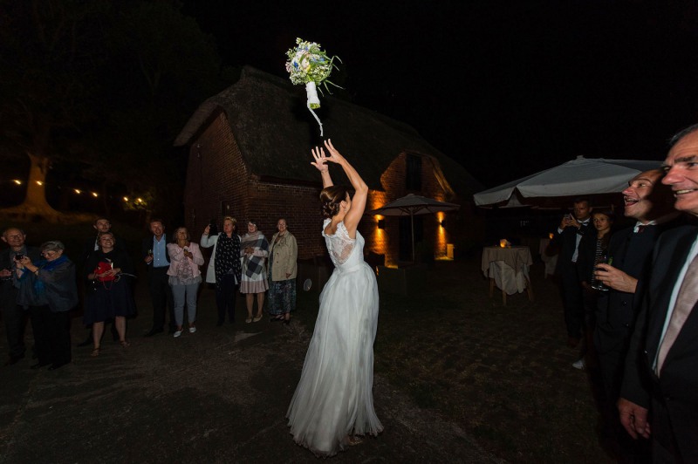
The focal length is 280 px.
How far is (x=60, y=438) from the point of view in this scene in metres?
2.78

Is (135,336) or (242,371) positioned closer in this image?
(242,371)

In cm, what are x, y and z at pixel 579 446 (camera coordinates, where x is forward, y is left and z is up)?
(251, -205, -191)

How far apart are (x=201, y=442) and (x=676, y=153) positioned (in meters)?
4.15

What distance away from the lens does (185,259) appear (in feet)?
16.5

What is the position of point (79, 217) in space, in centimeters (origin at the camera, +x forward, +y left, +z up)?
(1683, 1608, 86)

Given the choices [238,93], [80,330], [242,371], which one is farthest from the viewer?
[238,93]

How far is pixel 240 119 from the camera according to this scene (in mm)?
9578

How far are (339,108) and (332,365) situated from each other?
13.6 meters

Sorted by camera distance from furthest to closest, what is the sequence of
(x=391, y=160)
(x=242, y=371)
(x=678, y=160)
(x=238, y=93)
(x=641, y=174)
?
1. (x=391, y=160)
2. (x=238, y=93)
3. (x=242, y=371)
4. (x=641, y=174)
5. (x=678, y=160)

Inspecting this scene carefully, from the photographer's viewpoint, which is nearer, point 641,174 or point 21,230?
point 641,174

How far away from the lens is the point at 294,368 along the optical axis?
4.01 m

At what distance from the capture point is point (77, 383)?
147 inches

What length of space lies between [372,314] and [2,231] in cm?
1863

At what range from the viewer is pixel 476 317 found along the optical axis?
19.2 feet

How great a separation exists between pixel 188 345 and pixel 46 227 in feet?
56.1

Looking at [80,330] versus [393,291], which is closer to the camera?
[80,330]

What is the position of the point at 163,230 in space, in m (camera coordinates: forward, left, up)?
(5.19, 3.42, 0.02)

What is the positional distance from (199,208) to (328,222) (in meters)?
12.9

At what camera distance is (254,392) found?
136 inches

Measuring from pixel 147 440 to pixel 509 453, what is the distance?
3340 mm

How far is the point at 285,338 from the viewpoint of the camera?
5.05m

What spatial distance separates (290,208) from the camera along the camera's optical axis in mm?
9961
